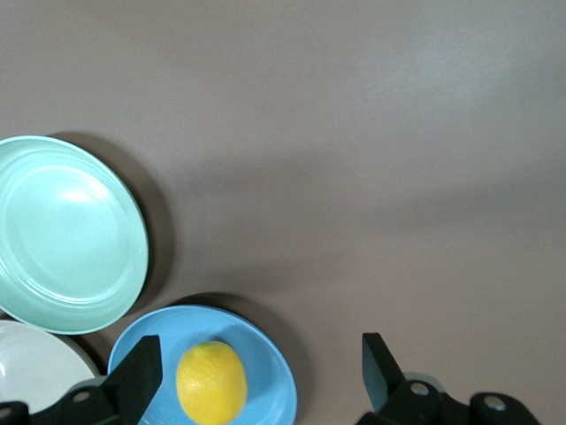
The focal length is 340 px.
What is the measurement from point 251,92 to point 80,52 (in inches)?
6.25

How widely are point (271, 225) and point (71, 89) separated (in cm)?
22.1

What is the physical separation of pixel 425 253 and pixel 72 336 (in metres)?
0.38

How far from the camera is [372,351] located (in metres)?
0.13

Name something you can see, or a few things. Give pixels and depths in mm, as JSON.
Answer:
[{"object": "lemon", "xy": [210, 383], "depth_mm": 305}]

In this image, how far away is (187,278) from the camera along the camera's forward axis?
1.115 ft

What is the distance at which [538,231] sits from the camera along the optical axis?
28.8 centimetres

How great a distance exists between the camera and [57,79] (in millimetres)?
309

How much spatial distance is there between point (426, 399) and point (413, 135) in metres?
0.23

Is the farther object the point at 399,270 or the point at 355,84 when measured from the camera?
the point at 399,270

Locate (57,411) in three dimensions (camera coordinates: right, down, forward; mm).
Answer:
(-65, 57, 97)

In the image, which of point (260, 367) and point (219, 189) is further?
point (260, 367)

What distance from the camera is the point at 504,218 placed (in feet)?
0.95

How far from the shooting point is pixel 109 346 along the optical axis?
14.67 inches

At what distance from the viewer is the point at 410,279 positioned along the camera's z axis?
31.2 cm

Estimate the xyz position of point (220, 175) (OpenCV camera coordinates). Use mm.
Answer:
(-59, -35, 311)

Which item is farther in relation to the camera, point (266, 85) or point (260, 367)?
point (260, 367)

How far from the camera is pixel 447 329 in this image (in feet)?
1.05
